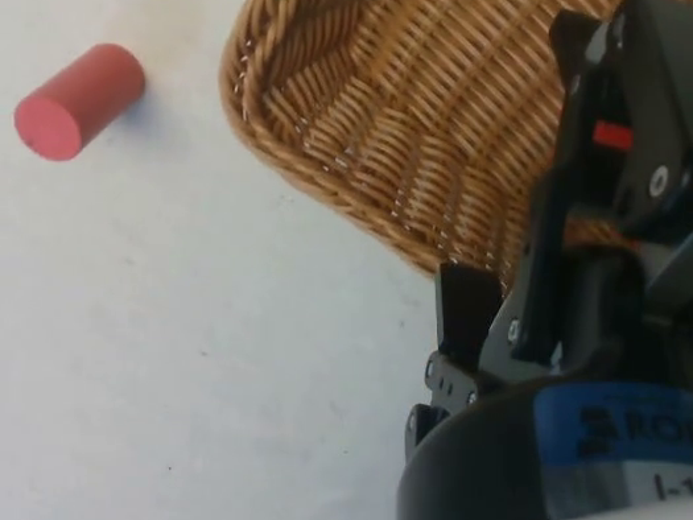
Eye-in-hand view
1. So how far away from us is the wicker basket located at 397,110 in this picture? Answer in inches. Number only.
14
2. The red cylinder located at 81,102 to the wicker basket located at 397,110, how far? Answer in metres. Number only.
0.13
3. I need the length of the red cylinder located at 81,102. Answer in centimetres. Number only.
6
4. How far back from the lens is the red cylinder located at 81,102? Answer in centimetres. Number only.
32
